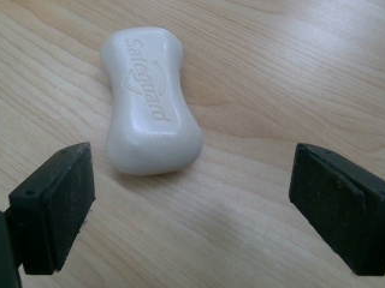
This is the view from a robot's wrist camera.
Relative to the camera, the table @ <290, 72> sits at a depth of 190 millimetres.
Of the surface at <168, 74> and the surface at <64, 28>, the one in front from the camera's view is the surface at <168, 74>.
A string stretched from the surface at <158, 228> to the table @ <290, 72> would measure 140 millimetres.
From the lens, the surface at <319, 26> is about 211 millimetres away.
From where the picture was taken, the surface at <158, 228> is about 140 millimetres away.
